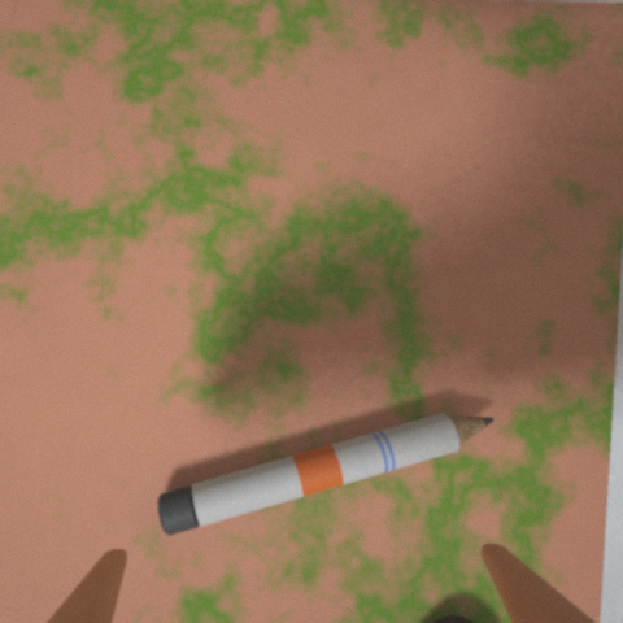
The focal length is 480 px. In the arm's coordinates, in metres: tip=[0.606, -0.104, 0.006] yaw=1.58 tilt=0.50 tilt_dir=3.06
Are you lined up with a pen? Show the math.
Pen: pixel (314, 471)
Going straight down, the gripper lands at: (283, 507)
Error right in the image: about 0.007 m
Error up in the image: about 0.011 m
Image right, in the arm's axes = (cos(yaw), sin(yaw)) = (cos(1.58), sin(1.58)) = (-0.009, 1.000)
Image up, in the arm's axes = (-sin(yaw), cos(yaw)) = (-1.000, -0.009)
Move = error right * image right + error up * image up = 0.007 * (-0.009, 1.000) + 0.011 * (-1.000, -0.009) = (-0.011, 0.007) m
Goal = tip + move = (0.606, -0.104) + (-0.011, 0.007) = (0.595, -0.097) m
Distance to move = sqrt((-0.011)^2 + 0.007^2) = 0.013 m
Lined up (within 0.02 m)? 0.013 < 0.02, so yes
